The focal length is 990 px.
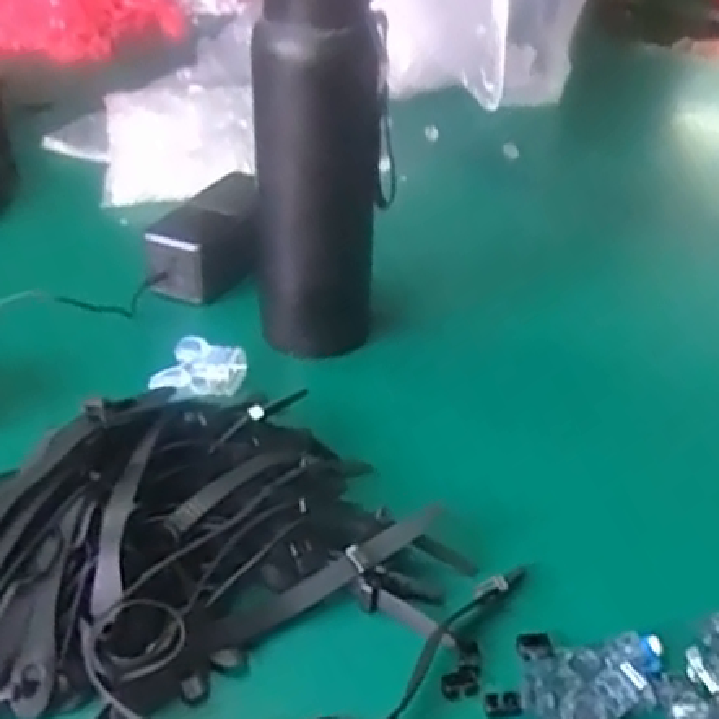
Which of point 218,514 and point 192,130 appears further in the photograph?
point 192,130

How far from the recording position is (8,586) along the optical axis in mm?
446

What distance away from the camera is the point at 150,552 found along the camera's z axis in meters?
0.486

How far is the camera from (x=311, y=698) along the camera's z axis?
1.527ft

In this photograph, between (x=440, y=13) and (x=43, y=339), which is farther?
(x=440, y=13)

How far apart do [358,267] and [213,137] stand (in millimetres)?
284

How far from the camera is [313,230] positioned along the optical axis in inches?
26.20

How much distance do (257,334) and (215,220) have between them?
10.0cm

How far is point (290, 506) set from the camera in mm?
515

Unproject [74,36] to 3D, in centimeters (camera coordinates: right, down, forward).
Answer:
(-33.7, -38.0, 121.7)

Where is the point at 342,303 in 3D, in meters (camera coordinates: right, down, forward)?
(-0.011, -0.038, 0.687)

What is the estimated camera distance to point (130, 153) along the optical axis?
924 mm

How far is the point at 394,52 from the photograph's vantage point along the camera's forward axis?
40.69 inches

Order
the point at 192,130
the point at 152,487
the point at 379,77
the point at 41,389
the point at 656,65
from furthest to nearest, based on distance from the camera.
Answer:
the point at 656,65 → the point at 192,130 → the point at 41,389 → the point at 379,77 → the point at 152,487

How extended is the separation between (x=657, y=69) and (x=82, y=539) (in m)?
1.079

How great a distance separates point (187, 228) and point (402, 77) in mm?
404

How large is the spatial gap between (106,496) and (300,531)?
0.098 metres

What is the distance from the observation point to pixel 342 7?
1.864 feet

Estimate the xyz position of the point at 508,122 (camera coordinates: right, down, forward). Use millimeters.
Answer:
(151, -238, 1021)

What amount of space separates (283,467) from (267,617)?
0.089 meters

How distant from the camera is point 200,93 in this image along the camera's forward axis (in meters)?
1.046

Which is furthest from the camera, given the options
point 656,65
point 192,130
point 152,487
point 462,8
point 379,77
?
point 656,65

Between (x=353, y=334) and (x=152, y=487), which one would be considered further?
(x=353, y=334)
